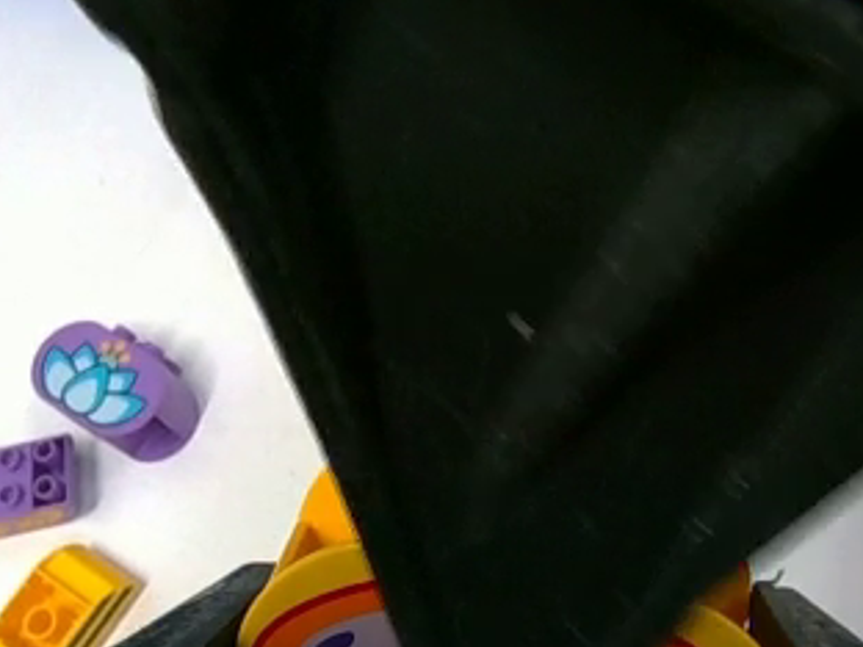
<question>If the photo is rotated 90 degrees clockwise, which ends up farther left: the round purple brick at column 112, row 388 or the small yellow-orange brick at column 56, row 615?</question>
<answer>the small yellow-orange brick</answer>
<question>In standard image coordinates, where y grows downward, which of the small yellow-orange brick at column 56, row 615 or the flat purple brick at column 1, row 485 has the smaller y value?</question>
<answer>the flat purple brick</answer>
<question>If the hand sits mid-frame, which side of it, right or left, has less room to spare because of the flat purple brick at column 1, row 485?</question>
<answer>left</answer>
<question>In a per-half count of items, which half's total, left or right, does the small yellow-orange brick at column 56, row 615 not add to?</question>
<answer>right</answer>
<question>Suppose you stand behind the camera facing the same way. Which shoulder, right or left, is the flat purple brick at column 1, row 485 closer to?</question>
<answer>left</answer>
